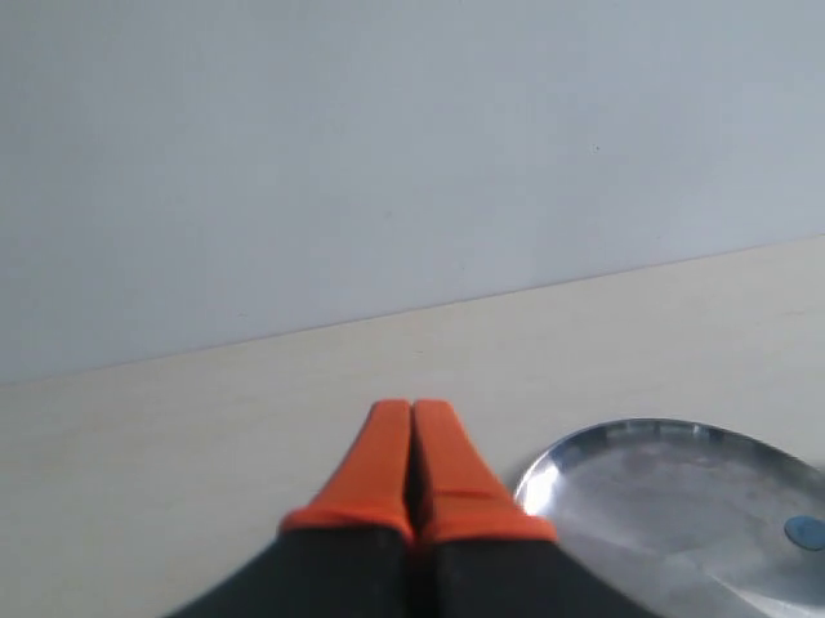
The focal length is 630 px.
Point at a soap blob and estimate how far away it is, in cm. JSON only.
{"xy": [805, 531], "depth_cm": 44.6}
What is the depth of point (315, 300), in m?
0.695
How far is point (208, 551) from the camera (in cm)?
46.7
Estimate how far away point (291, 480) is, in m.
0.520
